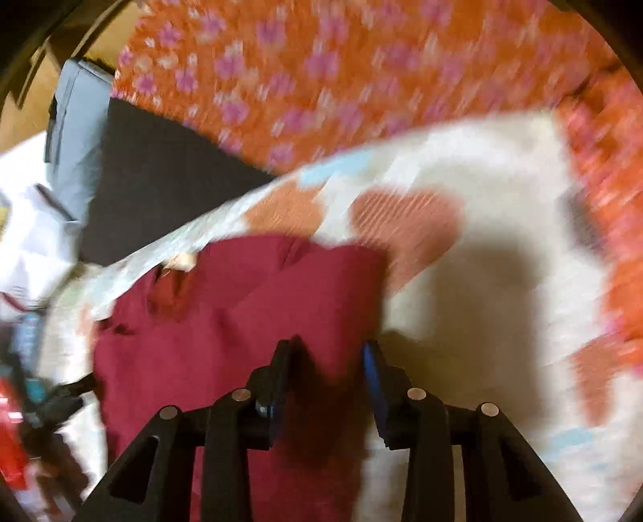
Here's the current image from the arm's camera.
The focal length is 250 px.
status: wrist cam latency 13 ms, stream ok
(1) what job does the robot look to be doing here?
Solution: Handling or folding a garment
(2) The spot at pixel x=208, y=271 and the shirt at x=249, y=321: distance, in mm?
Solution: The spot at pixel x=208, y=271 and the shirt at x=249, y=321 sit about 90 millimeters from each other.
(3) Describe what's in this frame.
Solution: Black gripper fingers sit over a dark red garment on an off-white heart-print cloth, with orange floral fabric behind it and some clutter off to the left.
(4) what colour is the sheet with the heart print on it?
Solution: It's mostly off-white, with orange-brown hearts.
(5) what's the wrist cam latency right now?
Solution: 13 ms
